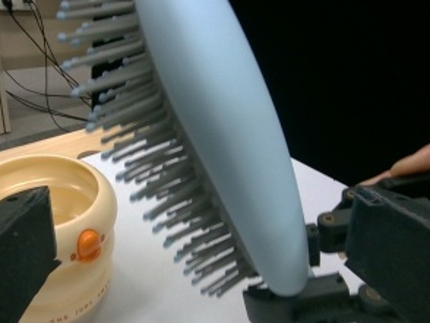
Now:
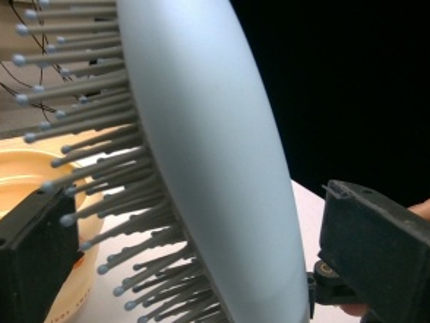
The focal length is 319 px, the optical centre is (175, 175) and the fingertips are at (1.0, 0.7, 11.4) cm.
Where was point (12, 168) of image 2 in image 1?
[29, 173]
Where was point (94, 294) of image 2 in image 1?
[115, 282]
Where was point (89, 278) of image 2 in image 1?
[110, 267]
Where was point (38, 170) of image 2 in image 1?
[53, 172]
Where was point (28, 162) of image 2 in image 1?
[44, 166]
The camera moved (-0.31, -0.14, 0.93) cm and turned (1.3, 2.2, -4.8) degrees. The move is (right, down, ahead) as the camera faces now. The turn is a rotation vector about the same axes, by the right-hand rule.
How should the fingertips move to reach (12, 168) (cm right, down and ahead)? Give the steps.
In image 1: (29, 173)
Lens distortion: small
Without the rotation = (29, 173) rotated by (-1.3, -2.2, 4.8) degrees = (14, 167)
Parallax in x = 14 - 12 = 2 px, too small to triangulate
Depth by eye ≈ 22.8 cm
Right of the camera = (x - centre x) · depth / focal length = (12 - 175) · 22.8 / 319 = -11.7 cm
Down from the camera = (y - centre y) · depth / focal length = (168 - 175) · 22.8 / 319 = -0.5 cm
Offset = (right, down, depth) - fingertips = (-11.7, -0.5, 22.8) - (1.0, 0.7, 11.4) = (-12.7, -1.2, 11.4) cm
Would closing now pinch that exact spot? no
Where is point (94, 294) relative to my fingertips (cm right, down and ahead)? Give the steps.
In image 1: (115, 282)
Lens distortion: small
Without the rotation = (115, 282) rotated by (-1.3, -2.2, 4.8) degrees = (92, 285)
Parallax in y = 285 - 294 = -9 px, too small to triangulate
Depth by eye ≈ 26.0 cm
Right of the camera = (x - centre x) · depth / focal length = (94 - 175) · 26.0 / 319 = -6.6 cm
Down from the camera = (y - centre y) · depth / focal length = (294 - 175) · 26.0 / 319 = 9.7 cm
Offset = (right, down, depth) - fingertips = (-6.6, 9.7, 26.0) - (1.0, 0.7, 11.4) = (-7.6, 9.0, 14.6) cm
Would closing now pinch that exact spot? no
